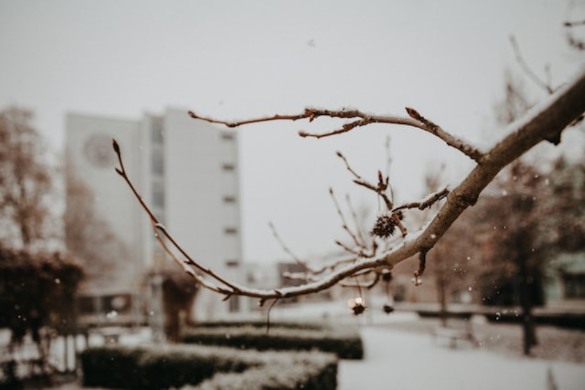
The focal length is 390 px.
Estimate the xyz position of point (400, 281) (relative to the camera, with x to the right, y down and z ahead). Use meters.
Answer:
(12.24, 9.80, 44.16)

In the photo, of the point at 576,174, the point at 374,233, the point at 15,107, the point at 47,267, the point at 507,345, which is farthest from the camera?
the point at 576,174

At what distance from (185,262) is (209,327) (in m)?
17.7

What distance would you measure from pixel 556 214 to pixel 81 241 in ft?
79.8

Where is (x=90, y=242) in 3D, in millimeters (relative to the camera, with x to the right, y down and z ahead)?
(-12471, 2898, 24078)

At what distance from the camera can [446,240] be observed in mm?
16953

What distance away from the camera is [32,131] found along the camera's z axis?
18.9 meters

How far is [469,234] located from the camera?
55.0 feet

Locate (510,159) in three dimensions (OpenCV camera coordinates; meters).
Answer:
(0.71, -0.11, 1.27)

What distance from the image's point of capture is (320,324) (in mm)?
16375

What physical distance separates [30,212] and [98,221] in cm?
692

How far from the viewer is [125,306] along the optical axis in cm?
3372

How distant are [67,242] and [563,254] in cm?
2736

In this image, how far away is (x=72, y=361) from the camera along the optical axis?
44.2 ft

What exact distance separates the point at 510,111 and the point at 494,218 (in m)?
4.71

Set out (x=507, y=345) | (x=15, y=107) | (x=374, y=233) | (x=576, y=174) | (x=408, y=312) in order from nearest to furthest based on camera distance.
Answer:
(x=374, y=233), (x=507, y=345), (x=15, y=107), (x=576, y=174), (x=408, y=312)

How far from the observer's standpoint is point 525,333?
11961 millimetres

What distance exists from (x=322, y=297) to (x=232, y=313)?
16.3 metres

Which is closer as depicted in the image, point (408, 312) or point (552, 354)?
point (552, 354)

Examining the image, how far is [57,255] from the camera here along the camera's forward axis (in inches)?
429

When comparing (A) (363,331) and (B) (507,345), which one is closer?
(B) (507,345)

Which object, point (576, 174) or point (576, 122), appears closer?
point (576, 122)

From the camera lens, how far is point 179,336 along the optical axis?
15414mm
